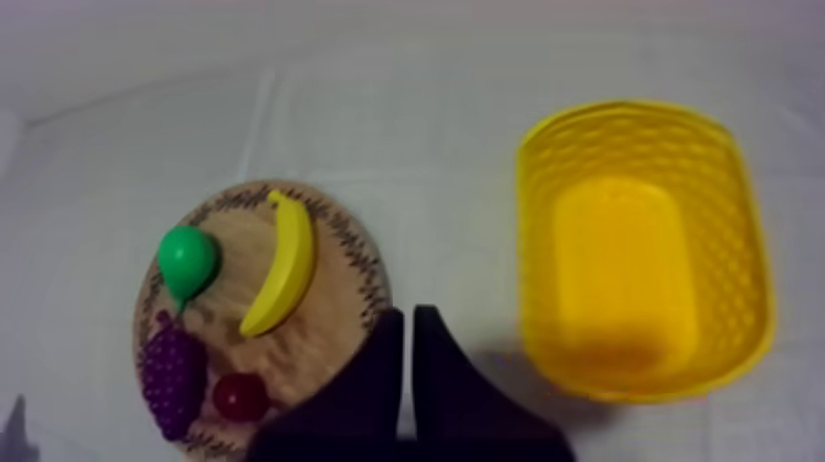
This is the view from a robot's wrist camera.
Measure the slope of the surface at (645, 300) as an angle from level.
Roughly 1 degree

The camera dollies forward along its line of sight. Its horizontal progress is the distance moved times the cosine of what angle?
Roughly 63 degrees

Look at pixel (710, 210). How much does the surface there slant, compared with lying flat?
Roughly 75 degrees

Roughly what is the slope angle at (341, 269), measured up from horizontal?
Roughly 9 degrees

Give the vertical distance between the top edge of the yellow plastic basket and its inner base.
Roughly 10 cm

